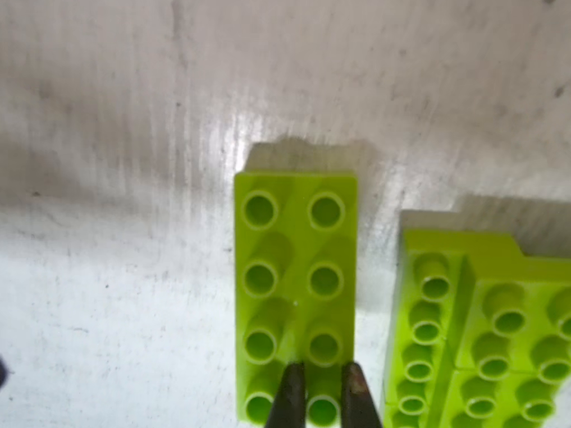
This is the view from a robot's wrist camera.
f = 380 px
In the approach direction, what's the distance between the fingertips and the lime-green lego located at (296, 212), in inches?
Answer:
0.7
